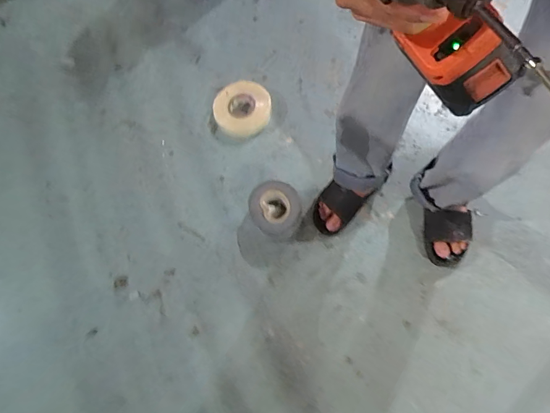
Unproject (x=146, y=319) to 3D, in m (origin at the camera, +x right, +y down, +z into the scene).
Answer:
(-0.333, 0.291, 0.928)

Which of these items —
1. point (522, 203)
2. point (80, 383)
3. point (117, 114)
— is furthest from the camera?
point (117, 114)

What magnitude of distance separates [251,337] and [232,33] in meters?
1.012

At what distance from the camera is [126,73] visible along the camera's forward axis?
123.5 cm

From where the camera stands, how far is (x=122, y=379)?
2.845 feet

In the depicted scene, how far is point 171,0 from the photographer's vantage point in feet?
4.538

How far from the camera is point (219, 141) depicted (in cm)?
113.1

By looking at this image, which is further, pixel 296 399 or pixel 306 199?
pixel 306 199

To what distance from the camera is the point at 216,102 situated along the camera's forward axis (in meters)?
1.136

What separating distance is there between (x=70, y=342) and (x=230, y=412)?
427mm

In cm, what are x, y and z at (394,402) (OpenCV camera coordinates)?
(27.9, 45.7, 84.0)

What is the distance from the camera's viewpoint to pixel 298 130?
1.132 meters

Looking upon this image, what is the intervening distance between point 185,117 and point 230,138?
0.553 feet

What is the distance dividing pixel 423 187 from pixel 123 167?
855 mm

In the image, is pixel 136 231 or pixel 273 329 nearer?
pixel 273 329

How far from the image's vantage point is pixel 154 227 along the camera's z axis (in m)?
1.043

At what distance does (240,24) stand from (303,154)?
557 mm

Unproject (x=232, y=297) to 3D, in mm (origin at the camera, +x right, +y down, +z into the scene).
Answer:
(-115, 248, 978)

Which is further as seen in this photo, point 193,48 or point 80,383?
point 193,48

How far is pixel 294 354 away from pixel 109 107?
3.094ft

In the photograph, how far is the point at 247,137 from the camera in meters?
1.123

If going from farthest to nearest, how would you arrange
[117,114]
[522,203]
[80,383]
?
[117,114]
[522,203]
[80,383]

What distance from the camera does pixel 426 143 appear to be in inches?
41.79
